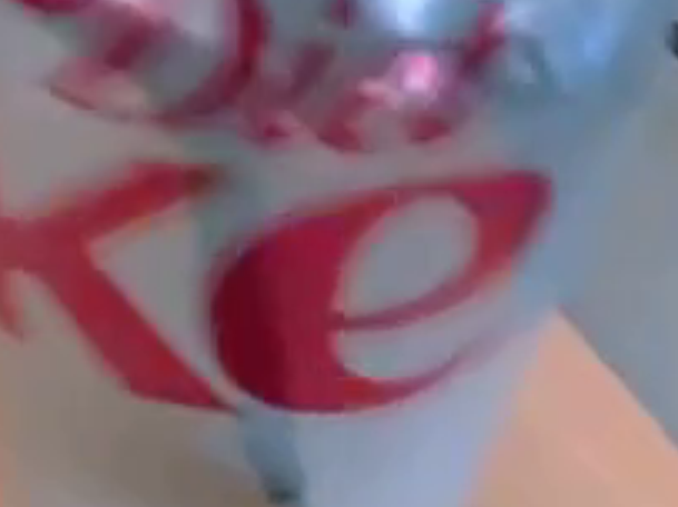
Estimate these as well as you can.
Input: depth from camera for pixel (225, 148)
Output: 3.5 inches
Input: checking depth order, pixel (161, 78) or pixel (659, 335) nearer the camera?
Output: Pixel (161, 78)
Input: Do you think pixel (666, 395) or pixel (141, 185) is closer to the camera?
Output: Pixel (141, 185)
